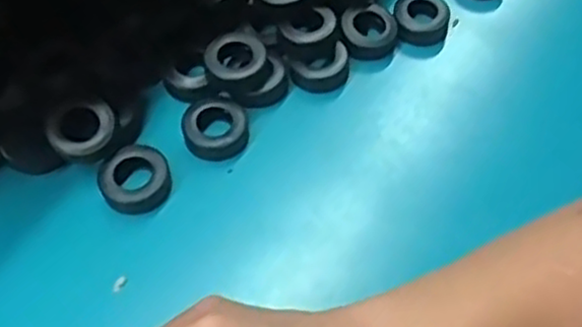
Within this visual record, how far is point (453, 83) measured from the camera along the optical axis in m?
0.483

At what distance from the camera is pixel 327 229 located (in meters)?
0.426

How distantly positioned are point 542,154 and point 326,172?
0.660 ft

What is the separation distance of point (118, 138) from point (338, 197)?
0.436 feet

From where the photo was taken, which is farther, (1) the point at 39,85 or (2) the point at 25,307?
(1) the point at 39,85

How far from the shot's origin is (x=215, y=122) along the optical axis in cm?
46.6

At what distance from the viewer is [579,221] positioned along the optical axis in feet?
1.129

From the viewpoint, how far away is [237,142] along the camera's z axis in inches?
17.72

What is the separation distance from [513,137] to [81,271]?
30.4 cm

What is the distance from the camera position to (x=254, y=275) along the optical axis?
1.359ft

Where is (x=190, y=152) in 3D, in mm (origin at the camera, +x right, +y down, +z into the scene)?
(-59, -7, 451)

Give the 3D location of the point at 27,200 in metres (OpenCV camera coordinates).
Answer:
(-0.145, 0.020, 0.434)

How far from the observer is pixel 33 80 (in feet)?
1.502

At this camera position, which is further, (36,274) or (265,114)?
(265,114)

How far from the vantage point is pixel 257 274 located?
0.414 m

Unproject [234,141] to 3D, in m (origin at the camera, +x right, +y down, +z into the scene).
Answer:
(-0.033, -0.013, 0.439)

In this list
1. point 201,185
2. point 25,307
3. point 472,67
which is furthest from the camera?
point 472,67

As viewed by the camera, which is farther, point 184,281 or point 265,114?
point 265,114

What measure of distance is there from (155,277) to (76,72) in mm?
141

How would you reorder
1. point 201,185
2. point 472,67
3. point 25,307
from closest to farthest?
point 25,307 → point 201,185 → point 472,67

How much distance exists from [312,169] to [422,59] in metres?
0.122

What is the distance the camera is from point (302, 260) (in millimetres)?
418

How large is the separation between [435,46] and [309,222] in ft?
0.539
